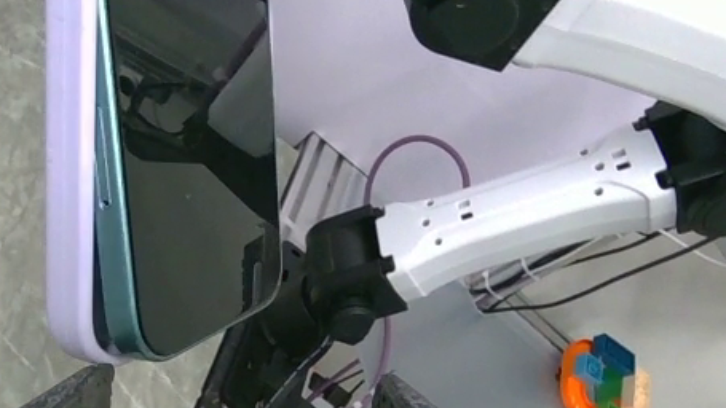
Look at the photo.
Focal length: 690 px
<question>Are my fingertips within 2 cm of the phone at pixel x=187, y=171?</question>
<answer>no</answer>
